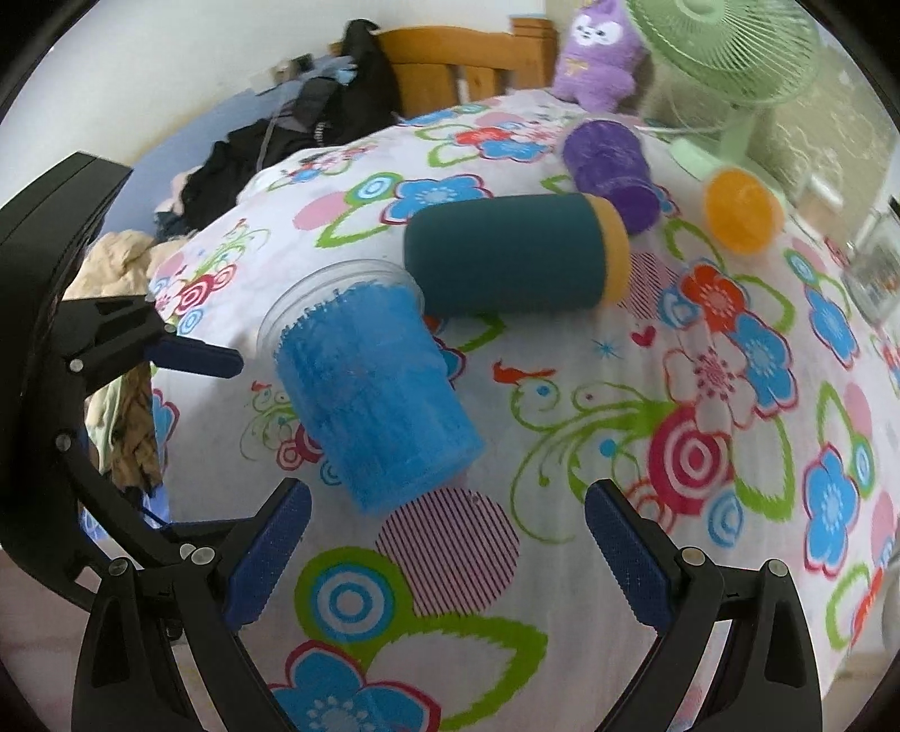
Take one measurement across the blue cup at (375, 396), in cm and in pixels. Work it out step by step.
Actual size ~ 5.8 cm
Edge pixels: (305, 430), (446, 363)
Size in the image = sqrt((446 - 305)**2 + (430 - 363)**2) = 156 px
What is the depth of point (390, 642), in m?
0.118
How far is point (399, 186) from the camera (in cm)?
27.5
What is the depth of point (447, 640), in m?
0.116
